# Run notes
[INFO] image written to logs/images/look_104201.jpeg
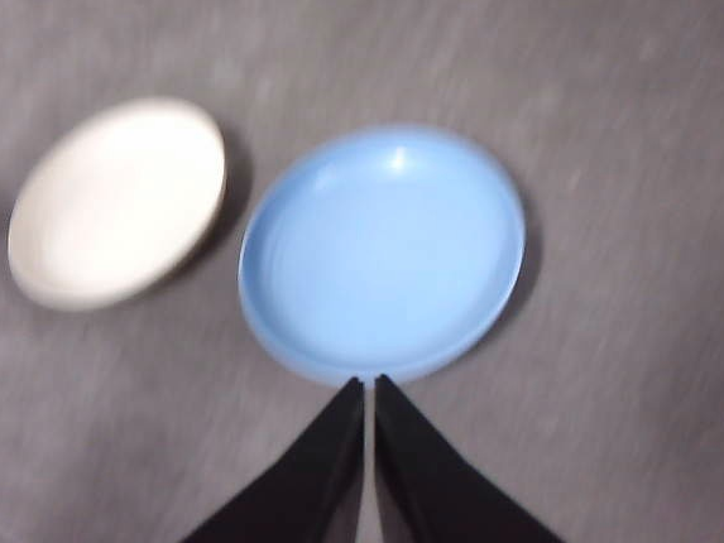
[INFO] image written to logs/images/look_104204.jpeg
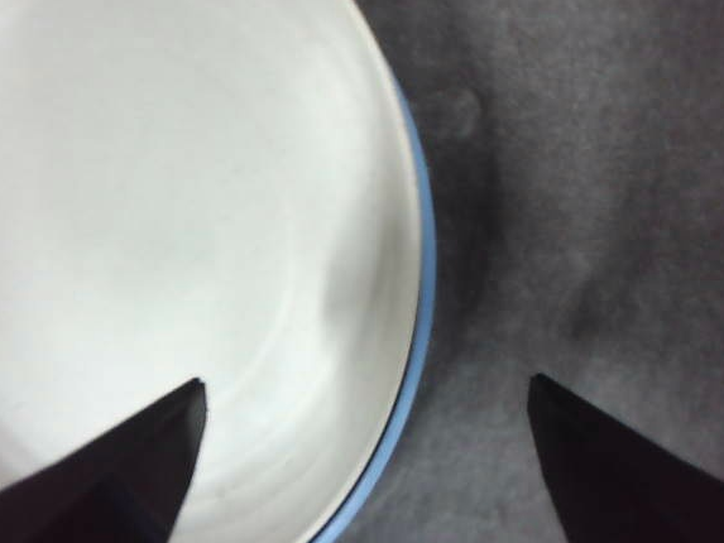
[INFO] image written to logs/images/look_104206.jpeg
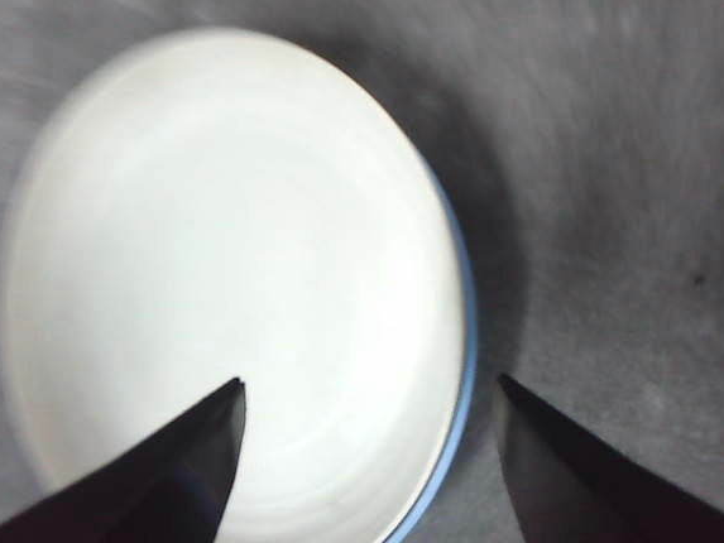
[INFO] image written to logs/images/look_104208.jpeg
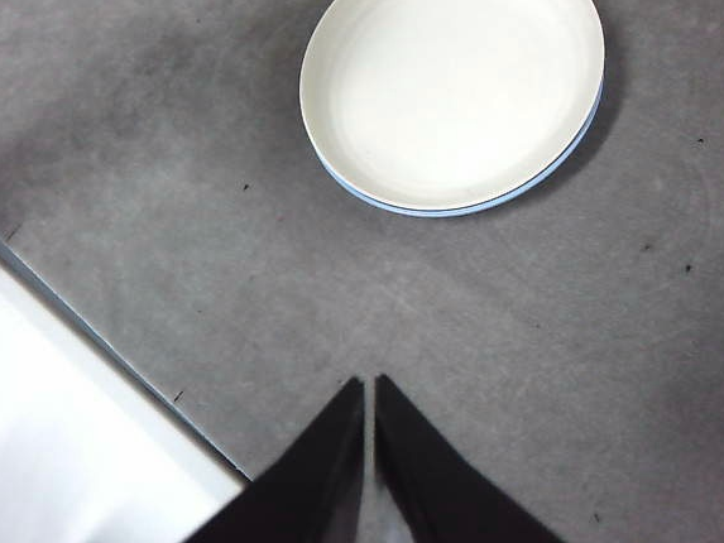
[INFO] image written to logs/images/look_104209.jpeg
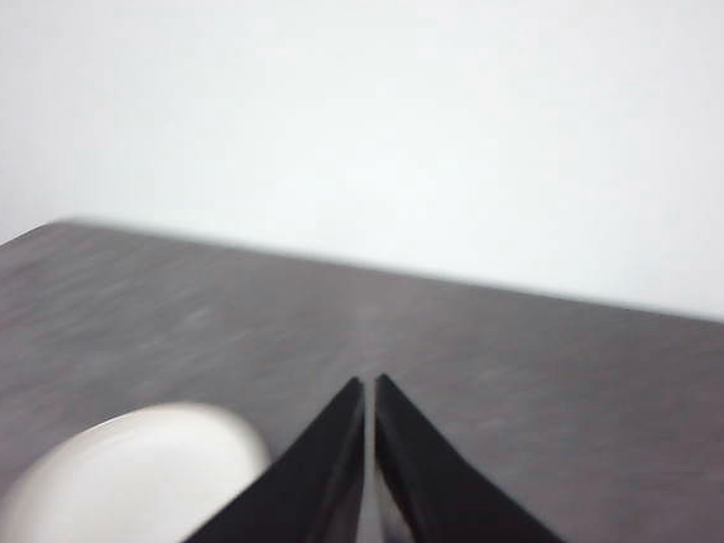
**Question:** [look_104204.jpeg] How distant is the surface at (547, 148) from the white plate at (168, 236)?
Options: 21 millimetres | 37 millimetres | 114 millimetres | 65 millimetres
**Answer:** 114 millimetres

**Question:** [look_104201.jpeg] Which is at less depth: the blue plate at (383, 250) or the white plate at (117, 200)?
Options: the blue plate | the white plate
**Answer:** the blue plate

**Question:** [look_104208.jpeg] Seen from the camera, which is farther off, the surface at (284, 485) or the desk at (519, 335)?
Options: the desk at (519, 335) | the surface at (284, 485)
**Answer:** the desk at (519, 335)

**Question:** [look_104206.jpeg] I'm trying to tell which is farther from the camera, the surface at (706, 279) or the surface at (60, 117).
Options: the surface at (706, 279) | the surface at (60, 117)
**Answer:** the surface at (60, 117)

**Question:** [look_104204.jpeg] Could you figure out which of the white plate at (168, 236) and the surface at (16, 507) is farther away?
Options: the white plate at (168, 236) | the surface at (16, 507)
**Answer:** the white plate at (168, 236)

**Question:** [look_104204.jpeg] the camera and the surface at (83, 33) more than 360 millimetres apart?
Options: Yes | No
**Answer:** No

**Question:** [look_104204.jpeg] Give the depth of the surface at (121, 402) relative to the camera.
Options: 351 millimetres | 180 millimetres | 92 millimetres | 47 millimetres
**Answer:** 180 millimetres

